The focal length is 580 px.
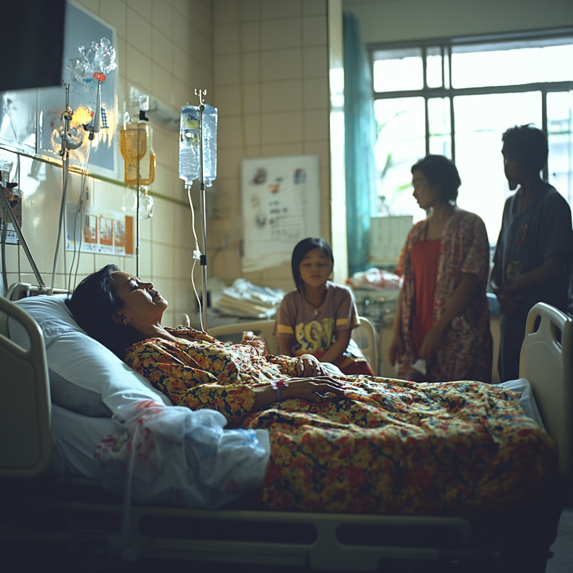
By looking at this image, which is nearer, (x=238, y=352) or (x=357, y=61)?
(x=238, y=352)

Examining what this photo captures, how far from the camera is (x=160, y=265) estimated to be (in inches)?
133

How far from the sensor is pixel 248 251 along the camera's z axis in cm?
403

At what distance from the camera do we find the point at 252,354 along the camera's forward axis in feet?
6.93

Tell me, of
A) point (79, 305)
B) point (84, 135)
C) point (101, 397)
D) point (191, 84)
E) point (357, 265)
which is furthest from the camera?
point (357, 265)

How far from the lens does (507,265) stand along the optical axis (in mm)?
2711

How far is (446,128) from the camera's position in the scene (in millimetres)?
4941

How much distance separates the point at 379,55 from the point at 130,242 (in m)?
3.14

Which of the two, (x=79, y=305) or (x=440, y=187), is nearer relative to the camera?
(x=79, y=305)

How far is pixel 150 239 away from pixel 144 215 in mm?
350

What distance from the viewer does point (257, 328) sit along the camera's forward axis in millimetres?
2939

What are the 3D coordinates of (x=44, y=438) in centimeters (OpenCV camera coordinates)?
(-60, 37, 144)

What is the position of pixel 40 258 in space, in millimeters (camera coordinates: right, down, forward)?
(-973, -110, 2314)

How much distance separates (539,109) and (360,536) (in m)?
4.37

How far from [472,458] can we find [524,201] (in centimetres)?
169

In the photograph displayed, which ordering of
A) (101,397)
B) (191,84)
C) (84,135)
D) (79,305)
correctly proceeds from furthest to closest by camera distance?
(191,84), (84,135), (79,305), (101,397)

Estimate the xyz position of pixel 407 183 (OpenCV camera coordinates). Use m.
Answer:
(1.02, -0.86, 4.90)

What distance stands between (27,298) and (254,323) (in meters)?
1.20

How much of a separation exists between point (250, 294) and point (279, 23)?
1.90 metres

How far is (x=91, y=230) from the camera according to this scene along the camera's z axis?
265 centimetres

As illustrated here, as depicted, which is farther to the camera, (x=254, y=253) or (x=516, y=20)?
(x=516, y=20)

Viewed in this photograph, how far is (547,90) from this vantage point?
15.6 feet

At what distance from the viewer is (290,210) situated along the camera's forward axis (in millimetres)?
3969
